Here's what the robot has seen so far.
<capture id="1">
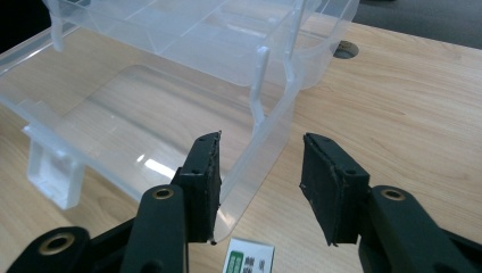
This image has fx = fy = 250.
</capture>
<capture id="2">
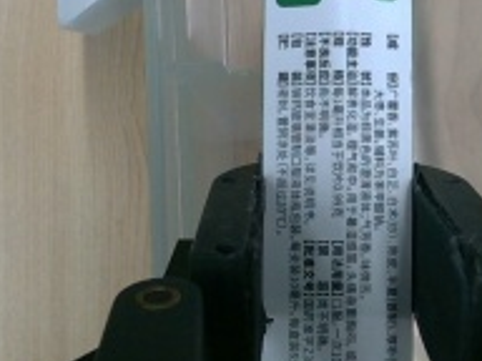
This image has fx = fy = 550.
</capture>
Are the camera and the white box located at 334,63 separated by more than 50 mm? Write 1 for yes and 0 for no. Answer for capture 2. 1
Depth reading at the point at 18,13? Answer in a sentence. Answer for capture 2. Its depth is about 229 mm.
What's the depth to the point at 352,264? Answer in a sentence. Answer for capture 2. It's about 95 mm away.
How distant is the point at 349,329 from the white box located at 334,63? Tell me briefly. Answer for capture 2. Looks like 47 mm.
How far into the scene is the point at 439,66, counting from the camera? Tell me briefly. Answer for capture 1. Close to 357 mm.
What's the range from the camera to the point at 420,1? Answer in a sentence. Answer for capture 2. That's 213 mm.
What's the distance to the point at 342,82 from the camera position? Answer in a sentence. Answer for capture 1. The camera is 355 mm from the point at 342,82.
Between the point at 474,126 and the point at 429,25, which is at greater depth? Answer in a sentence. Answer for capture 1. That's the point at 429,25.
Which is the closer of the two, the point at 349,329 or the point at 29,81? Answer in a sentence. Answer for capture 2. The nearer one is the point at 349,329.
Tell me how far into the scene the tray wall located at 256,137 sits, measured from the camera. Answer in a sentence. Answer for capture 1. Its depth is about 192 mm.
